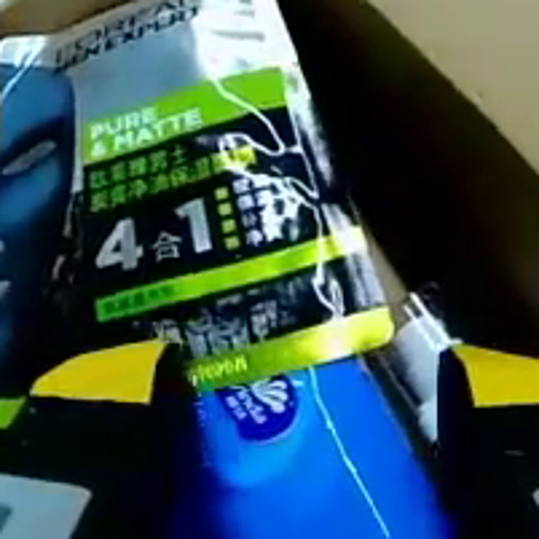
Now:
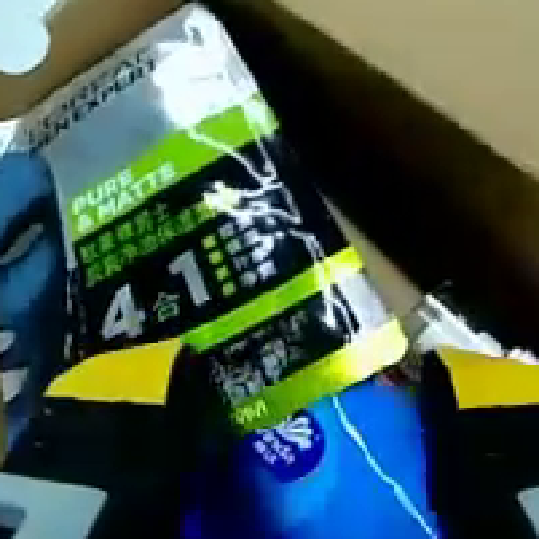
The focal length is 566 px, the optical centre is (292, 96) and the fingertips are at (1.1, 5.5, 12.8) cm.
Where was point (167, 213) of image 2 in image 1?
[184, 157]
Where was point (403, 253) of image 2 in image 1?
[398, 245]
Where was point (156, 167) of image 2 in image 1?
[181, 111]
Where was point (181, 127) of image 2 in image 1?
[210, 78]
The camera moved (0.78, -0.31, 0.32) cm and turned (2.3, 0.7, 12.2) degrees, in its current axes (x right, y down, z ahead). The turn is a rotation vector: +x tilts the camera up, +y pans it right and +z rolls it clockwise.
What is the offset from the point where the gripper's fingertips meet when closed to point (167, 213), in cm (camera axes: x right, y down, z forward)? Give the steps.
Match in image 1: (184, 157)
Lens distortion: too large to triangulate
Depth ≈ 16.0 cm
Right of the camera ≈ -3.7 cm
Down from the camera ≈ 3.4 cm
Offset = (right, down, depth) - fingertips = (-3.7, 3.4, 16.0) - (1.1, 5.5, 12.8) = (-4.8, -2.1, 3.2) cm
Between the fingers? no
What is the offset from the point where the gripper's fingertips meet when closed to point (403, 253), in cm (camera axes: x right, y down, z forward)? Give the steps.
Match in image 1: (398, 245)
Lens distortion: small
Without the rotation = (398, 245) rotated by (-2.3, -0.7, -12.2) degrees = (424, 244)
Shift in x = 424 - 403 = 21 px
Pixels from centre = 424 - 292 = 132 px
Depth = (focal length * move right - pixels from centre * move ahead) / shift = (566 * 0.78 - 132 * 0.32) / 21 = (441.48 - 42.24) / 21 = 399.24 / 21 = 19.0 cm
Right of the camera ≈ 3.9 cm
Down from the camera ≈ 5.5 cm
Offset = (right, down, depth) - fingertips = (3.9, 5.5, 19.0) - (1.1, 5.5, 12.8) = (2.8, 0.0, 6.2) cm
Between the fingers? no
